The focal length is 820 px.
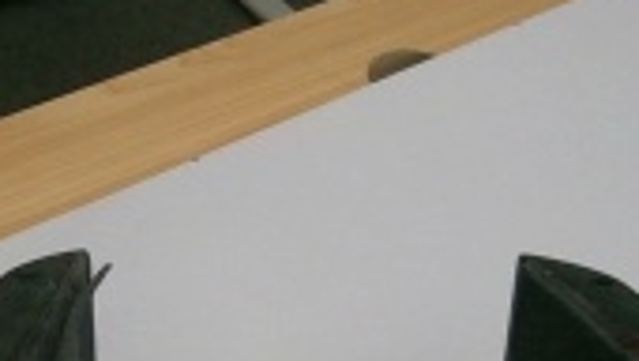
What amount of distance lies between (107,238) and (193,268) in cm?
3.9

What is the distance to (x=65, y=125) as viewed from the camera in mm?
406

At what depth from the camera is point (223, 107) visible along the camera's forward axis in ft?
1.398

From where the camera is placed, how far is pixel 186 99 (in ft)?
1.404

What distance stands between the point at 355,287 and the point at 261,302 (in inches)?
1.48

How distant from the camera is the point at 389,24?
49.2 centimetres

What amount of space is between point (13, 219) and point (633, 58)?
1.043 feet

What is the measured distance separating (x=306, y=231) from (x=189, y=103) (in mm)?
123

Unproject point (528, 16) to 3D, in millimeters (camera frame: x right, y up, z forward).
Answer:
(119, 93, 506)

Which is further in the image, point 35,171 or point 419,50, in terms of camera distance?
point 419,50

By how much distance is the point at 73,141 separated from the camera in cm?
39.8

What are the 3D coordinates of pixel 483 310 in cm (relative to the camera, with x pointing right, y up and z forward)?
(6.1, -5.0, 31.7)

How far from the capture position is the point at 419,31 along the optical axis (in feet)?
1.598

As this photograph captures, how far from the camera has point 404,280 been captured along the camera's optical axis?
1.064 ft

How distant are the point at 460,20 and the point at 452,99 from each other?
0.104 m

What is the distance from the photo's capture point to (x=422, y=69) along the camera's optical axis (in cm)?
42.6

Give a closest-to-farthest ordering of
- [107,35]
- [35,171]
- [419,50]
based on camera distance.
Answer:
[35,171], [419,50], [107,35]

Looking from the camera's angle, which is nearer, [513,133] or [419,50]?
[513,133]

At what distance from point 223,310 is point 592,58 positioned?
0.246 metres

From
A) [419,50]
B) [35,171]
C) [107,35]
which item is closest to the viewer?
[35,171]

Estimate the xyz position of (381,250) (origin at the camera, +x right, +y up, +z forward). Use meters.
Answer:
(0.024, -0.029, 0.335)

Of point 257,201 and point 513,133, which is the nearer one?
point 257,201

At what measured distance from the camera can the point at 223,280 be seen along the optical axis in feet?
1.037
